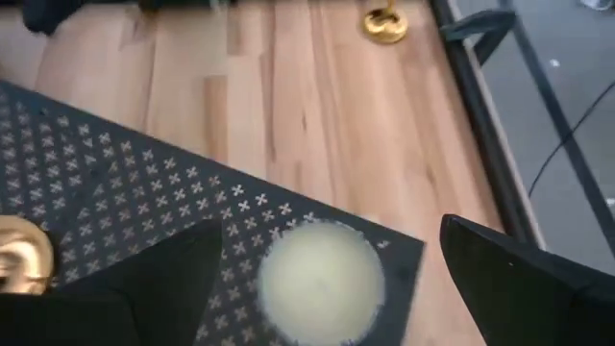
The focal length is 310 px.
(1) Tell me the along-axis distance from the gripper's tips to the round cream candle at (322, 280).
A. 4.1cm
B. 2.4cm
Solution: B.
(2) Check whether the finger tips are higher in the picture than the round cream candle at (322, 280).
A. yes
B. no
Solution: A.
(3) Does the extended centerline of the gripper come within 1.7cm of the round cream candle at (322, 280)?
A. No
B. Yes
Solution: A.
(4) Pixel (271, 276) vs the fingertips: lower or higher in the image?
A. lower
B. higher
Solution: A.
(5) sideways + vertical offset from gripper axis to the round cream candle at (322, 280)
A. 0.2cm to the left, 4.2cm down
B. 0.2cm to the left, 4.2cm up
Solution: A.
